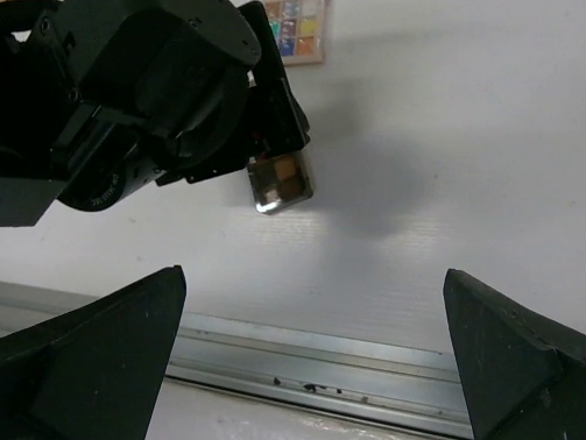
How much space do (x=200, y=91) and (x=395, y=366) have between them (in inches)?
10.40

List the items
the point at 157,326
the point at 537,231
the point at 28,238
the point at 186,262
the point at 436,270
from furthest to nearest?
the point at 28,238 → the point at 186,262 → the point at 436,270 → the point at 537,231 → the point at 157,326

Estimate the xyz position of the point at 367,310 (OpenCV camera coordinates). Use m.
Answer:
(0.061, 0.074, 0.369)

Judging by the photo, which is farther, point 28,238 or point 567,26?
point 28,238

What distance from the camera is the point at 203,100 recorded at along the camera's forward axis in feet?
0.674

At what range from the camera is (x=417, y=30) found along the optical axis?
1.231 feet

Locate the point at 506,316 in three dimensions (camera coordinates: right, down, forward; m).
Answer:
(0.047, 0.021, 0.098)

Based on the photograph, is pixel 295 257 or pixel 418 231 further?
pixel 295 257

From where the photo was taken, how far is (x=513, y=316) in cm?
9.8

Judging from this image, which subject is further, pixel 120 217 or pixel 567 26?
pixel 120 217

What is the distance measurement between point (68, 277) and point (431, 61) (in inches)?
17.19

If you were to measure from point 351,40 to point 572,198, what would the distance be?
8.86 inches

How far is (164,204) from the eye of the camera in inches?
18.54

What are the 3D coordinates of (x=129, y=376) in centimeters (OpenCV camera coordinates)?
(-4.0, 3.8, 11.5)

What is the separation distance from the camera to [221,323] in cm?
43.1

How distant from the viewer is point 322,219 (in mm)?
395

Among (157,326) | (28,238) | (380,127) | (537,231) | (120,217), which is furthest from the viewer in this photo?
(28,238)

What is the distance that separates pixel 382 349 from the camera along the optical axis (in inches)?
14.26

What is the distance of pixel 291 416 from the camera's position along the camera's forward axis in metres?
0.383

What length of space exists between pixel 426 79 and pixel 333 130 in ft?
0.290

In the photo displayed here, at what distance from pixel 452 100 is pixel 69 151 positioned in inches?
10.93

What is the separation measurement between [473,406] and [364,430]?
0.267 m

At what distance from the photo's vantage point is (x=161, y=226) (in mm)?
470
